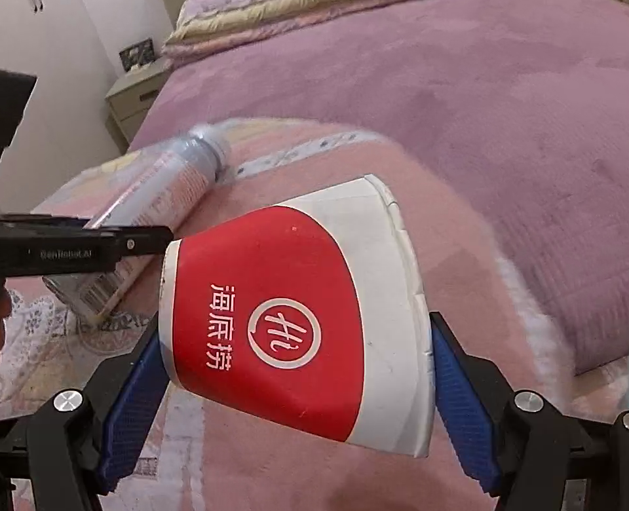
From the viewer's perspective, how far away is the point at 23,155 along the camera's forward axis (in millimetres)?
1234

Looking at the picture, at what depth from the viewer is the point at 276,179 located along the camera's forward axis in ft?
0.931

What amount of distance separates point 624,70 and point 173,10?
192.3 centimetres

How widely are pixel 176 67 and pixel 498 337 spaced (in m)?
1.505

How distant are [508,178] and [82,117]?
190.8 centimetres

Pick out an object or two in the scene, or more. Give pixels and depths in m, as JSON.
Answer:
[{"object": "nightstand", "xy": [128, 103], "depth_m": 1.818}, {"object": "purple bed", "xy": [531, 90], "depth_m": 0.625}]

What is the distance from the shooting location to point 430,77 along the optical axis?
2.454 feet

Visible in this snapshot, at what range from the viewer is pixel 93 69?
1790mm

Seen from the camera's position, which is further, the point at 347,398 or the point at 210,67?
the point at 210,67

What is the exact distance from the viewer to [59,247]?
0.165 m

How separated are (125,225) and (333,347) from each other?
186 millimetres

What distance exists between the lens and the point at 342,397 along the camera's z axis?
91mm

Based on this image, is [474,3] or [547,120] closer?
[547,120]

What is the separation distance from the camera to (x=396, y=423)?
0.299ft

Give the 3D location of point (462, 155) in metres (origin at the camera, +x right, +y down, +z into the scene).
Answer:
(0.219, -0.144, 0.555)

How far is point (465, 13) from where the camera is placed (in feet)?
3.304

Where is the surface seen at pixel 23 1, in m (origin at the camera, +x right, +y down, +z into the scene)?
(-1.309, -1.105, 1.182)

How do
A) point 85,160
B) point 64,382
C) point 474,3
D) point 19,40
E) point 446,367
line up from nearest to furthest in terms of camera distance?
1. point 446,367
2. point 64,382
3. point 474,3
4. point 19,40
5. point 85,160
